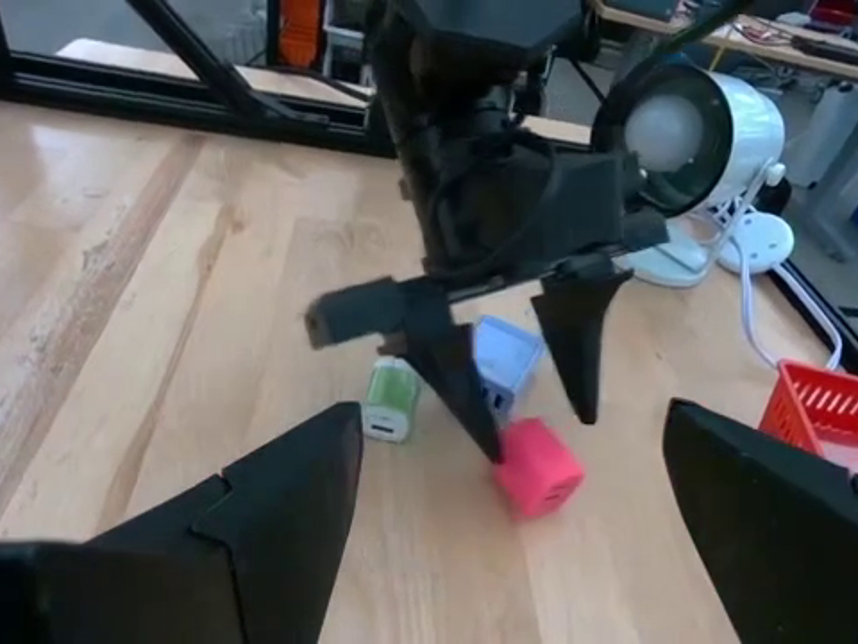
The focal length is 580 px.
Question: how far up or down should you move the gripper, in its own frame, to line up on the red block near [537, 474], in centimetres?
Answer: In gripper coordinates, the vertical correction needed to align with the red block near [537, 474] is 11.2 centimetres down.

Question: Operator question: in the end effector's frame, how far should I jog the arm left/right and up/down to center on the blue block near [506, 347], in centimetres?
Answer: Move the gripper 2.0 centimetres right and 8.1 centimetres down.

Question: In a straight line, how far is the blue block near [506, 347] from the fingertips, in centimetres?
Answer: My estimate: 24.0 centimetres.

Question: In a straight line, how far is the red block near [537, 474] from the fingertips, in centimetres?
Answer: My estimate: 18.3 centimetres.

